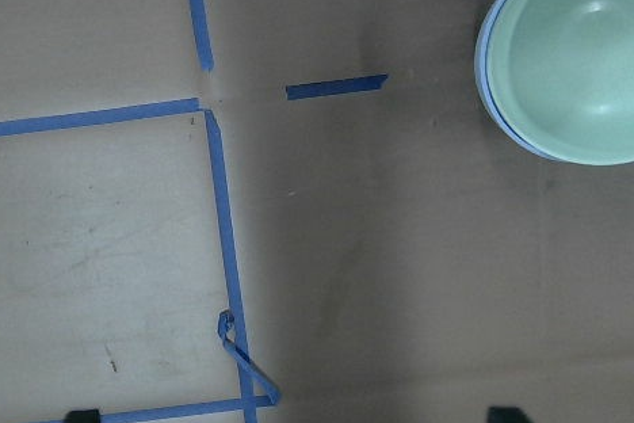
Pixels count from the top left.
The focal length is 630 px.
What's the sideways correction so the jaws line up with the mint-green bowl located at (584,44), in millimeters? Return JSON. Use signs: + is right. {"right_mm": 222}
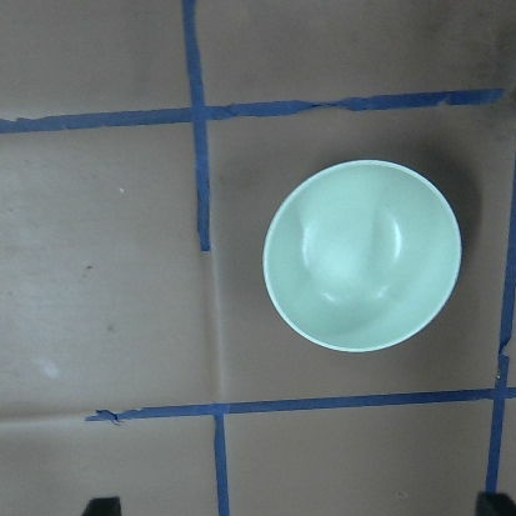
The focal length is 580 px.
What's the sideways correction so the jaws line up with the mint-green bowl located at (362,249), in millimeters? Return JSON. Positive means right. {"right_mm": 72}
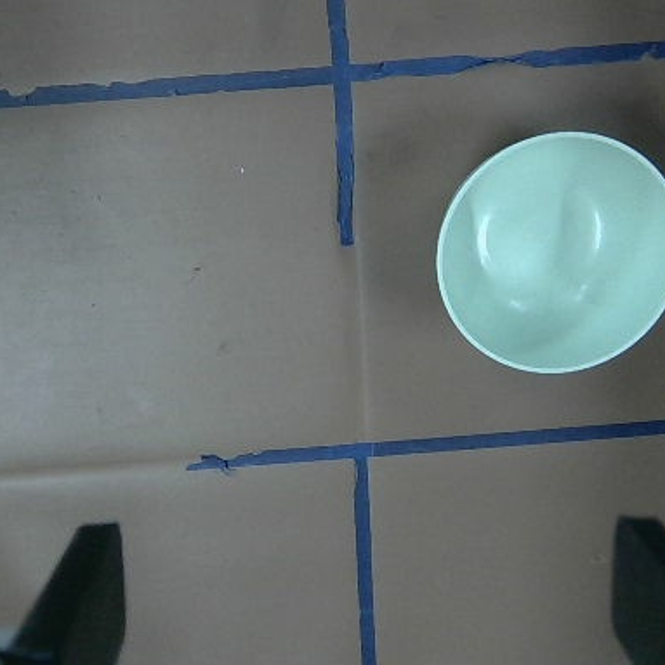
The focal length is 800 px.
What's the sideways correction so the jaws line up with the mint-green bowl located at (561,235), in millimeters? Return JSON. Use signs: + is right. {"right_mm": 143}
